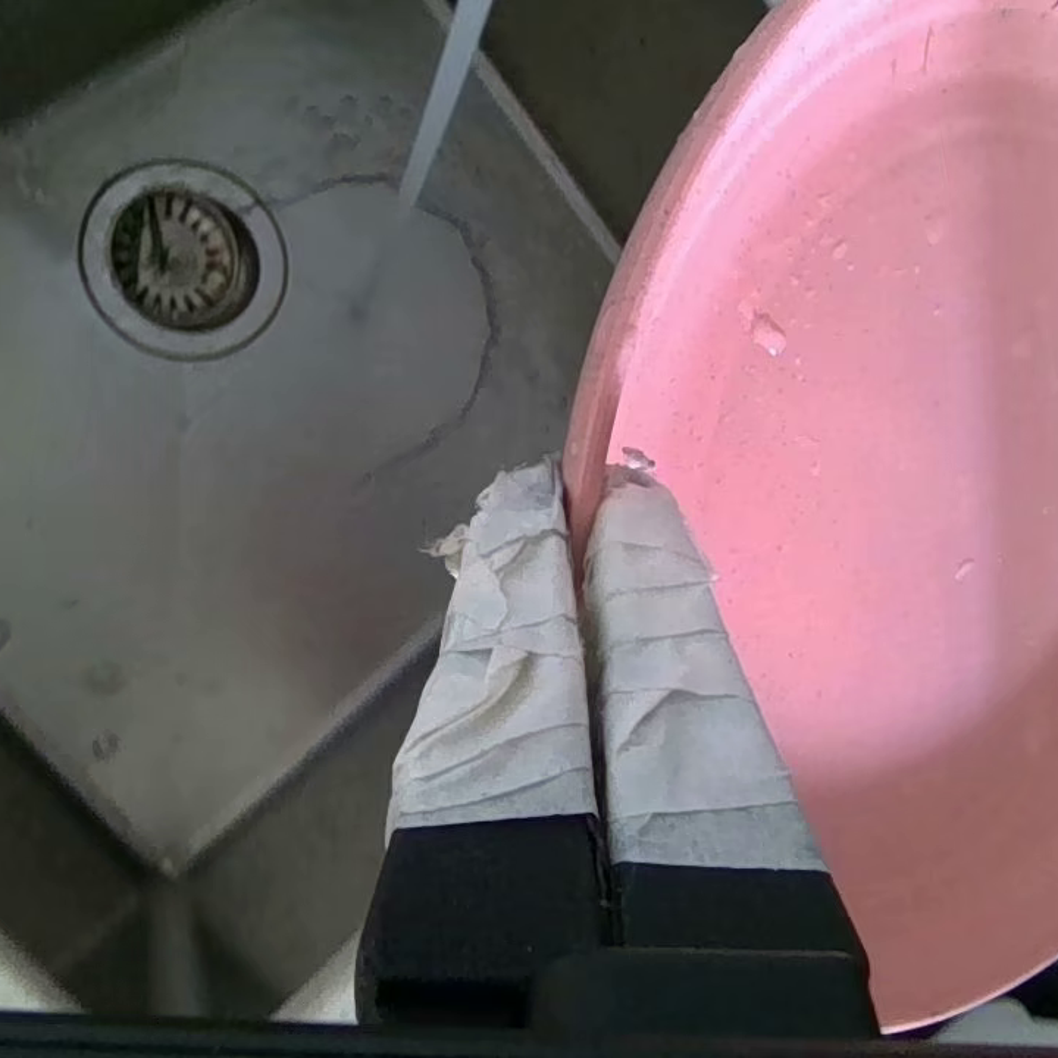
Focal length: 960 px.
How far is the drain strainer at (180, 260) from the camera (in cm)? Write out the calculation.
Physical span ≈ 11.8 cm
Opposite edges: (81, 240), (284, 281)
Span in the image = sqrt((284 - 81)^2 + (281 - 240)^2) = 207 px
Distance from the camera = focal length * physical span / span in the image = 960 * 11.8 / 207 = 54.7 cm
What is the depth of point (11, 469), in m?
0.529
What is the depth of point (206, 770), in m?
0.548
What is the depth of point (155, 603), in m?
0.546
